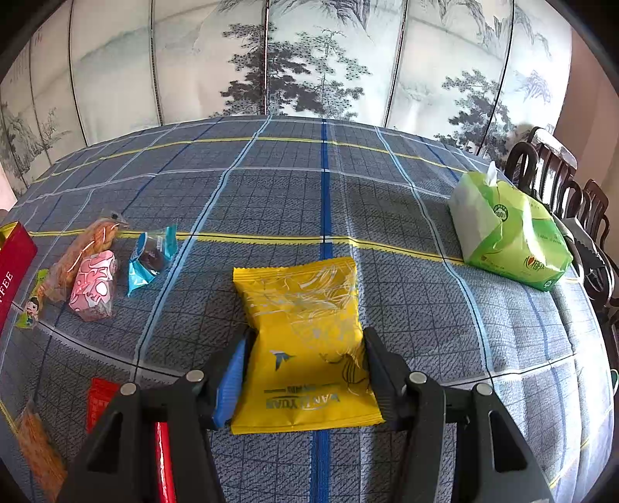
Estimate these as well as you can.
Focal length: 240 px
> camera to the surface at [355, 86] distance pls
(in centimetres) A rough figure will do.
Roughly 69 centimetres from the viewpoint.
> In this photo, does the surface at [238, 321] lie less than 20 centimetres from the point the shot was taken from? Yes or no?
yes
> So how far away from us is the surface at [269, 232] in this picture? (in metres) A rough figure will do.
Looks like 0.18 metres.
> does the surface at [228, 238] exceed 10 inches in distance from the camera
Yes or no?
no
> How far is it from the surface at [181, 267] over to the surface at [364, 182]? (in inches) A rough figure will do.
About 8 inches, straight-line.
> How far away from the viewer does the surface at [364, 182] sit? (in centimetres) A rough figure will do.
Looks like 24 centimetres.
